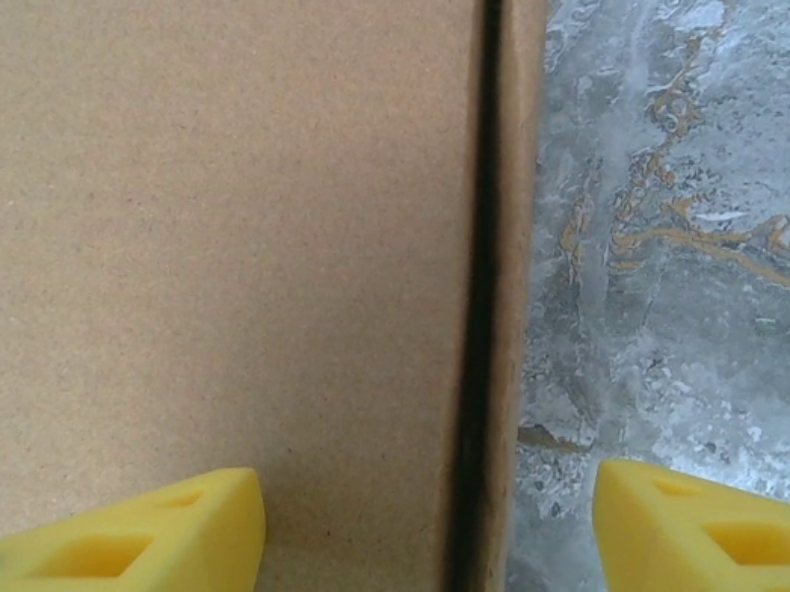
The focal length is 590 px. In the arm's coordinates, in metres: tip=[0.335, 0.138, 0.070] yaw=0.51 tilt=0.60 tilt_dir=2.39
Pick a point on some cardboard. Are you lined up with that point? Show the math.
Cardboard: pixel (212, 139)
Going straight down, the gripper lands at: (446, 467)
Gap right in the picture ≈ -0.044 m
Gap up in the picture ≈ 0.065 m
Picture right, in the arm's axes = (cos(yaw), sin(yaw)) = (cos(0.51), sin(0.51)) = (0.873, 0.488)
Picture up, in the arm's axes = (-sin(yaw), cos(yaw)) = (-0.488, 0.873)
Move = gap right · picture right + gap up · picture up = -0.044 · (0.873, 0.488) + 0.065 · (-0.488, 0.873) = (-0.070, 0.035) m
Target = tip + move = (0.335, 0.138) + (-0.070, 0.035) = (0.265, 0.173) m
Distance to move = √((-0.070)² + 0.035²) = 0.078 m
Lined up (within 0.02 m)? 0.078 ≥ 0.02, so no
